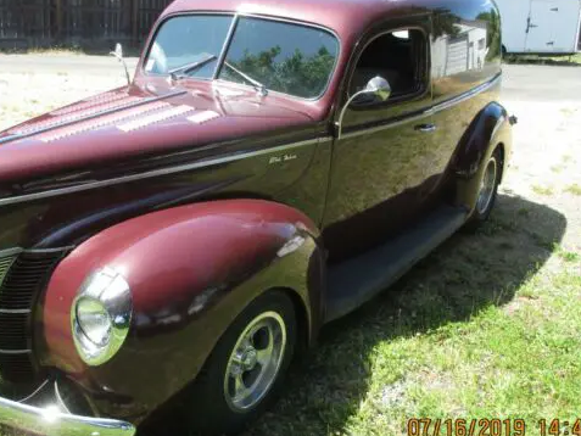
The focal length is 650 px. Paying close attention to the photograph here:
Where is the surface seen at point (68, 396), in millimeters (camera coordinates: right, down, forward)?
(-901, 726, 2590)

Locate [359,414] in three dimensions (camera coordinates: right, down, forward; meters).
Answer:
(0.33, 0.95, 3.14)

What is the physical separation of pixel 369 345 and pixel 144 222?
5.43 ft

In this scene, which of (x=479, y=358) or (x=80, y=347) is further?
(x=479, y=358)

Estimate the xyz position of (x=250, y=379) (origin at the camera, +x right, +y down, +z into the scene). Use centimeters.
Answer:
(-19, 75, 302)

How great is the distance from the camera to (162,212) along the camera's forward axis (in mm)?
2814

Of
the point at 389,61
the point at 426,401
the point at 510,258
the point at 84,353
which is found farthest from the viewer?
the point at 510,258

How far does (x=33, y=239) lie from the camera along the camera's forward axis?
2577mm

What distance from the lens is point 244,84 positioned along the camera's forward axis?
369cm

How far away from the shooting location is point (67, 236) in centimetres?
263

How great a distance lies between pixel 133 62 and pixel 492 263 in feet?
40.4

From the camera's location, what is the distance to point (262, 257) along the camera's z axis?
273 cm

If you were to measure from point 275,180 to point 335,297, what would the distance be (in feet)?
2.38

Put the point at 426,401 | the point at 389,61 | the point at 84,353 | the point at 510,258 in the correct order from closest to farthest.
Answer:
the point at 84,353 < the point at 426,401 < the point at 389,61 < the point at 510,258

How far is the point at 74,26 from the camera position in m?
18.1

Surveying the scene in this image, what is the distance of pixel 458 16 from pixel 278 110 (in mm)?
2043

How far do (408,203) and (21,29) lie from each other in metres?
15.8

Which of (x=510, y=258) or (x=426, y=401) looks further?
(x=510, y=258)

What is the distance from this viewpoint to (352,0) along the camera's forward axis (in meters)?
3.81

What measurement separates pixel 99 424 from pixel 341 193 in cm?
203

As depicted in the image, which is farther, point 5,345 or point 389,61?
point 389,61

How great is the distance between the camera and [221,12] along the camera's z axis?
394 centimetres

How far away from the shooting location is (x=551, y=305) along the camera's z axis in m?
4.42
